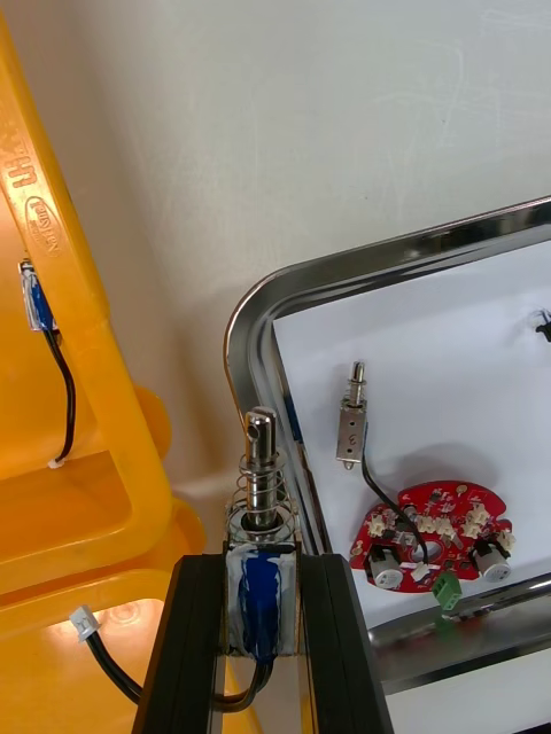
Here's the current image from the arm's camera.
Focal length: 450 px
far object the metal tray seen at (246, 317) vs the round red circuit board seen at (433, 530):
round red circuit board
depth at the yellow bin seen at (69, 460) (centimeters):
23
spatial distance the round red circuit board seen at (433, 530) to the metal tray seen at (246, 317) (centimeters):
16
the point at (196, 159) z distance from camera (centimeters):
20
